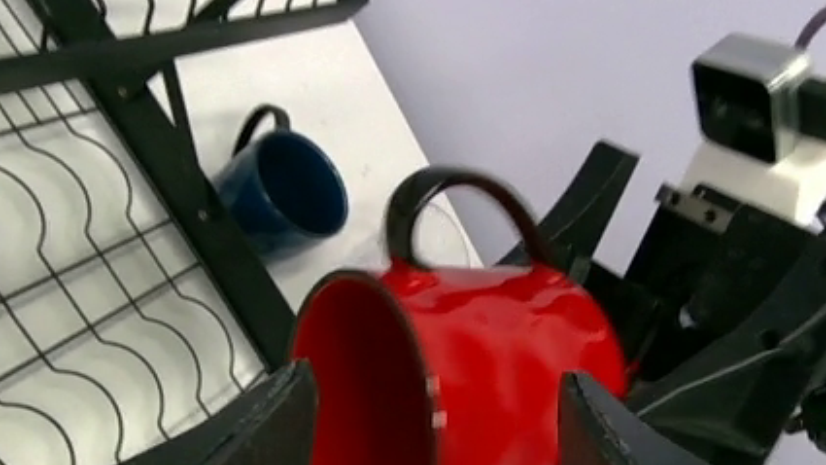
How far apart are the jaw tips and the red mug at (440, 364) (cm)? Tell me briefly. Estimated at 5.1cm.
